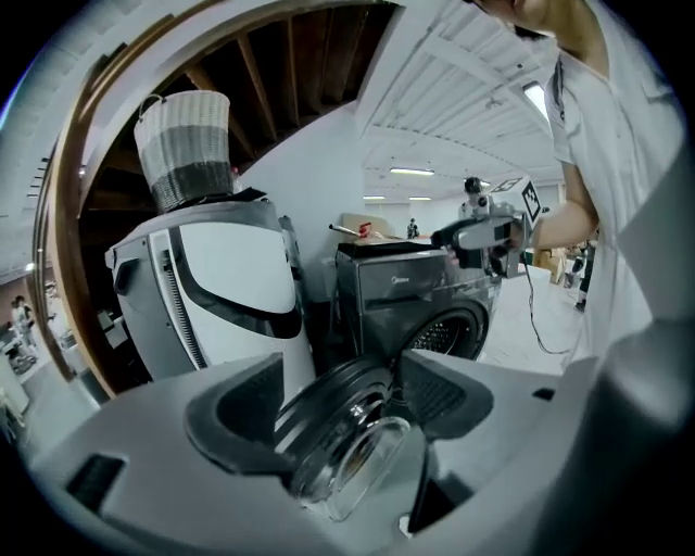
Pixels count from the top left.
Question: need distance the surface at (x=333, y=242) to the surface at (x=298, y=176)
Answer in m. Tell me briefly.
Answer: ~0.825 m

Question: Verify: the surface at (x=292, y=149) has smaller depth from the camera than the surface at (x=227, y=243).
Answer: No

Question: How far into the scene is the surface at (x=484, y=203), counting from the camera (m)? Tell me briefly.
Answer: Its depth is about 0.218 m.

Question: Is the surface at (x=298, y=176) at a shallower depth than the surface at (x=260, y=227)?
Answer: No

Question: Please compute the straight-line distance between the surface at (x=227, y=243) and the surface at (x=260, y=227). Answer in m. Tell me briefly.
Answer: I'd say 0.108 m.

